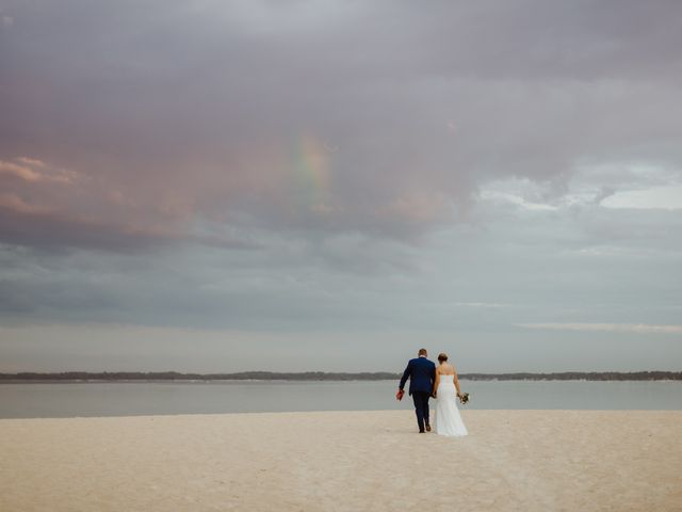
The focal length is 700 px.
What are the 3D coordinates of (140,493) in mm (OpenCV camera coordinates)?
(-3545, 4184, 12398)

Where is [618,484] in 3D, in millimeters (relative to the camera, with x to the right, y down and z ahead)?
(5010, 4125, 12680)

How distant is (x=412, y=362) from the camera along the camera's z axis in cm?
2194

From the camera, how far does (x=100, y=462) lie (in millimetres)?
16250

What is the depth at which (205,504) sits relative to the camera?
11.5 m

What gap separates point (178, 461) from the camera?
16.3 meters

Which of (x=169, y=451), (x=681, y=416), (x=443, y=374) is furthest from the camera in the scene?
(x=681, y=416)

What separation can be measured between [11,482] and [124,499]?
3.30 meters

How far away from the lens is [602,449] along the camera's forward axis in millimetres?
17422

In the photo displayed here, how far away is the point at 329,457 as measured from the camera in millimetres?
16594

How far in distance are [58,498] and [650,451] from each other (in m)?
13.3

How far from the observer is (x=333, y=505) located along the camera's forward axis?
36.9 feet

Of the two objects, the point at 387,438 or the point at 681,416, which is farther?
the point at 681,416

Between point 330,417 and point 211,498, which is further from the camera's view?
point 330,417

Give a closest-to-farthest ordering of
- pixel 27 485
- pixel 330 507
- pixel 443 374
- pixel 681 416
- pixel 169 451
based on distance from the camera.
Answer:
pixel 330 507 < pixel 27 485 < pixel 169 451 < pixel 443 374 < pixel 681 416

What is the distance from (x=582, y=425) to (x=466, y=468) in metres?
10.7

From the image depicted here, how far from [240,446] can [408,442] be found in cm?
463

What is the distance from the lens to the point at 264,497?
12.0 m

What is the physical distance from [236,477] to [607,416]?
18.4m

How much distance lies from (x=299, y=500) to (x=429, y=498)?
84.7 inches

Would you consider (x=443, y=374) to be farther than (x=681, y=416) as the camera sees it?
No

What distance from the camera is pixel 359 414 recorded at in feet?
105

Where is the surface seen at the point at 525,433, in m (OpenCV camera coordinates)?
(5.55, 5.32, 21.08)
